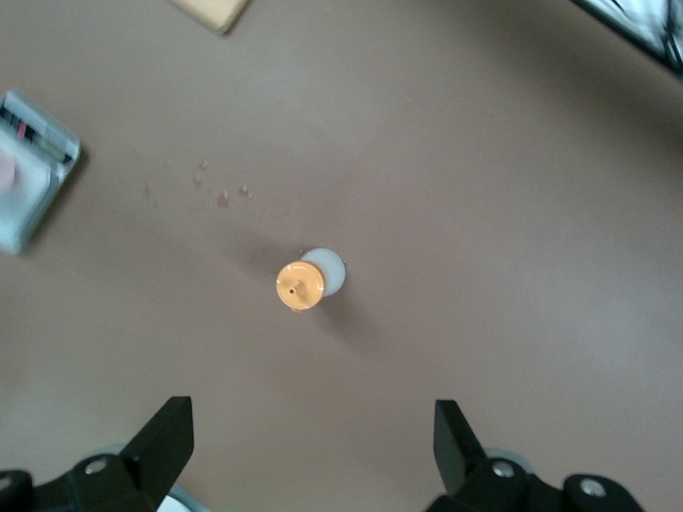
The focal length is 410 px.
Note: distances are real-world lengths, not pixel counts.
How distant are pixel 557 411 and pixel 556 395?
0.02 meters

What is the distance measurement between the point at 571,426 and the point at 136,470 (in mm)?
644

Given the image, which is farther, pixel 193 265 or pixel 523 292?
pixel 193 265

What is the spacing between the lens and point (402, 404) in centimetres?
61.4

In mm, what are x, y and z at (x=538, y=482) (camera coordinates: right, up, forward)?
(50, -58, 105)

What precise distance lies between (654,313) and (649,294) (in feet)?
0.09

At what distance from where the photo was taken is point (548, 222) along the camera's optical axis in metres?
0.58

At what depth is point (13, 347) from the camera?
2.184 ft

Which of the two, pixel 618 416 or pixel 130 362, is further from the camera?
pixel 130 362

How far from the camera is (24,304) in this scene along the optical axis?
660 mm

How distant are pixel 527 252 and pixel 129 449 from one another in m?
0.57

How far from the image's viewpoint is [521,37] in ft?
1.86

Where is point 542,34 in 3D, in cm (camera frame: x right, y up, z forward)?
(27.4, 30.9, 56.5)

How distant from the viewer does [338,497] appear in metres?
0.63

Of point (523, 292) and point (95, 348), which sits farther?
point (95, 348)

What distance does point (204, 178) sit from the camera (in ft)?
2.04

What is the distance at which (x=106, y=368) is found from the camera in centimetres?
65.4

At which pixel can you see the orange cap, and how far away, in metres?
(300,287), 0.452 metres
